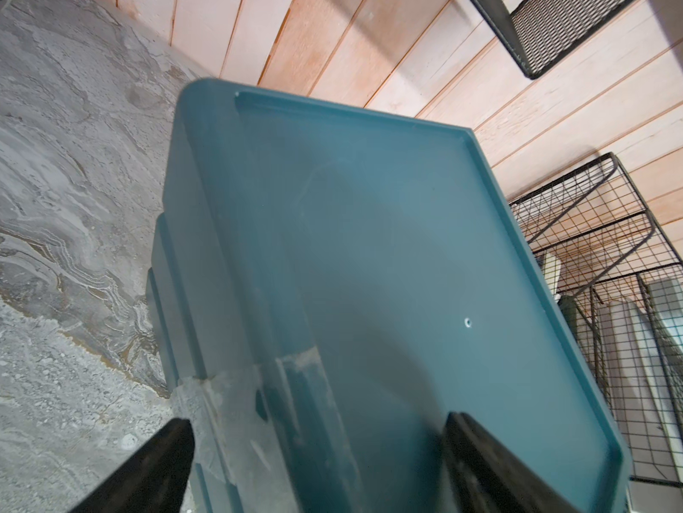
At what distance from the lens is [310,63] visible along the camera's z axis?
1.234 feet

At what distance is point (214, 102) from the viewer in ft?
0.28

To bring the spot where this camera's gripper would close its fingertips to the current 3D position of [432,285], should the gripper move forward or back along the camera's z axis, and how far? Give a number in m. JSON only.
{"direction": "forward", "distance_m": 0.029}

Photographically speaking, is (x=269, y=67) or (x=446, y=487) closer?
(x=446, y=487)

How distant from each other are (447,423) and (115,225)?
0.975 feet

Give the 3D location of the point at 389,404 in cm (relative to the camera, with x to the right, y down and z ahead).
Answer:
(1.4, 4.1, 8.5)

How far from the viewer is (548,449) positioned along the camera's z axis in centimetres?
13.2

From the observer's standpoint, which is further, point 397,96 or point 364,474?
point 397,96

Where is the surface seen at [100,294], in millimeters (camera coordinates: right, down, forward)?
(-203, 30, 224)

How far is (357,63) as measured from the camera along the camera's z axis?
0.37 m

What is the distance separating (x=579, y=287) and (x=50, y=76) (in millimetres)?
754

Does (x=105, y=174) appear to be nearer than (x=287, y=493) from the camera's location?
No

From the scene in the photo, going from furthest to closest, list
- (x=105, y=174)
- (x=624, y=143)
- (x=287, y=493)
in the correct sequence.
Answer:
1. (x=624, y=143)
2. (x=105, y=174)
3. (x=287, y=493)

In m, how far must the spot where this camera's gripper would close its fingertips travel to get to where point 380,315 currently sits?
0.04

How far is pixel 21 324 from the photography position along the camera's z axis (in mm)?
190

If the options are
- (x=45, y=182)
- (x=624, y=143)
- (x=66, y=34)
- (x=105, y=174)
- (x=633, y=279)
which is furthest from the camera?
(x=633, y=279)

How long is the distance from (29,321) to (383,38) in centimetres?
42.9

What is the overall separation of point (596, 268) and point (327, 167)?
57.1cm

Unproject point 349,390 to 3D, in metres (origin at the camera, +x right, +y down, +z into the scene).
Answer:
(0.002, 0.034, 0.078)

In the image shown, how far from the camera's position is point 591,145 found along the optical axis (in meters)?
0.42

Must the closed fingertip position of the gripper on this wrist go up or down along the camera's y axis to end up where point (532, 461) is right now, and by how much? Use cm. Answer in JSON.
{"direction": "down", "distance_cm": 2.6}

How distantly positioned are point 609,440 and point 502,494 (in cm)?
15.4

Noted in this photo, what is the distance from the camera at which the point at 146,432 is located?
0.21 metres

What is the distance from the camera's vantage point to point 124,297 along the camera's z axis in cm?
23.3

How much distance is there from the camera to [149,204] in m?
0.27

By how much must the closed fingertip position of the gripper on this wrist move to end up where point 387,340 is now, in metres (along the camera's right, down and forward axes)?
(0.022, -0.027, 0.001)

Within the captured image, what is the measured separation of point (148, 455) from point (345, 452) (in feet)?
0.17
